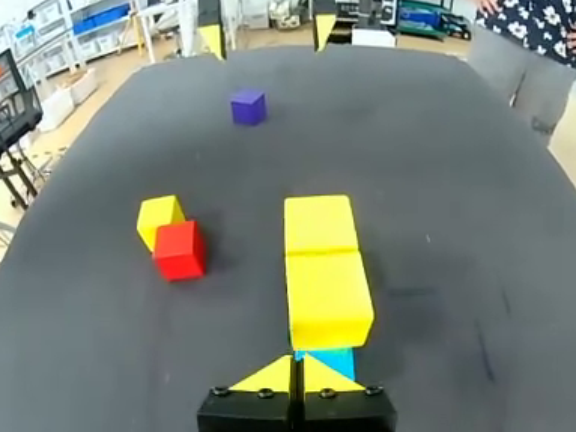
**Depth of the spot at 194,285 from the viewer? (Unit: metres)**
0.222 m.

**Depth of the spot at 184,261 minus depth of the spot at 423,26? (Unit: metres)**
-2.774 m.

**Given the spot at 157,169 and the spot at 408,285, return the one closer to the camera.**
The spot at 408,285.

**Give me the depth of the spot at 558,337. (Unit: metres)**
0.161 m.

